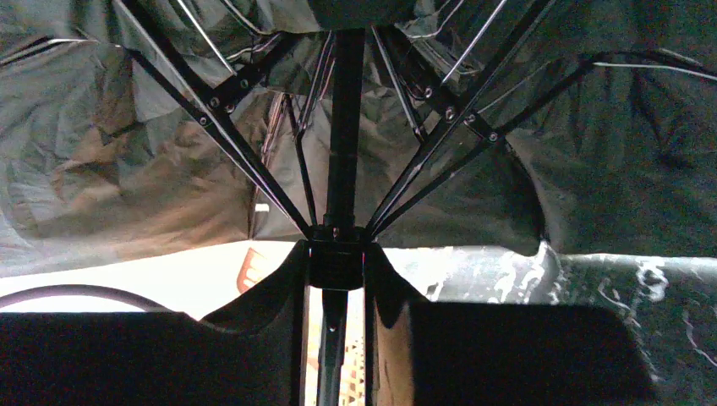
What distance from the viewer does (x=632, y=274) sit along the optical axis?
398 millimetres

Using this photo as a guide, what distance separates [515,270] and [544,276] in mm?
44

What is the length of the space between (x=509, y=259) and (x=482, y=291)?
0.200 feet

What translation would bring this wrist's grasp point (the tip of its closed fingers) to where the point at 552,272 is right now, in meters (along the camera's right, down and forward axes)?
(0.257, 0.067, 0.320)

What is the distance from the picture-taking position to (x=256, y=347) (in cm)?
4.1

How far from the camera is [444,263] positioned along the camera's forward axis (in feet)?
2.064

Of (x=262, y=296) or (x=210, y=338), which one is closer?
(x=210, y=338)

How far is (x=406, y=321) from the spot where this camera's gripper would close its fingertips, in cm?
11.7

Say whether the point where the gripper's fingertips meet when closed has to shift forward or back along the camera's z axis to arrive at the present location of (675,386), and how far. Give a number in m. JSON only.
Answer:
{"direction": "forward", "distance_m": 0.169}

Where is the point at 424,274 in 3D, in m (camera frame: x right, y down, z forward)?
(0.116, 0.119, 0.647)

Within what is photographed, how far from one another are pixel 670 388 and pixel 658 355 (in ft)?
0.095

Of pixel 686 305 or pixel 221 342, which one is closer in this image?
pixel 221 342

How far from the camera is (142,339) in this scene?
31 mm

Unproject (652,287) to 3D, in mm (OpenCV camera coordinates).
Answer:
(305, 83, 376)

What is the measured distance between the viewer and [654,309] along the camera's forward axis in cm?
36.3

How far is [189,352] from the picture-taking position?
0.032m

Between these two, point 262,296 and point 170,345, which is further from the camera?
point 262,296

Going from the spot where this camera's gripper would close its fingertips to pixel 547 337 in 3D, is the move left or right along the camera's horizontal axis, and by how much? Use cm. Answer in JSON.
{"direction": "right", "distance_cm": 2.4}

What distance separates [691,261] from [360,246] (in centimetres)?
41.5

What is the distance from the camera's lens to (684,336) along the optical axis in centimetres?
33.5

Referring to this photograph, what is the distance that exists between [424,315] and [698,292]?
1.482 feet

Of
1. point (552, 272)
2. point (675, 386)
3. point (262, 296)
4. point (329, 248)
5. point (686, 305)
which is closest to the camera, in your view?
point (262, 296)

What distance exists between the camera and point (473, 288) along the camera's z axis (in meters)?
0.549

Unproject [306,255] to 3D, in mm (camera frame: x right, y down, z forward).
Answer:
(-17, 16, 120)

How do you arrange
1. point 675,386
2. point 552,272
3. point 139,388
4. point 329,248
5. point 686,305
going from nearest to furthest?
1. point 139,388
2. point 329,248
3. point 675,386
4. point 686,305
5. point 552,272

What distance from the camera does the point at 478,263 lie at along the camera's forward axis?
571 mm
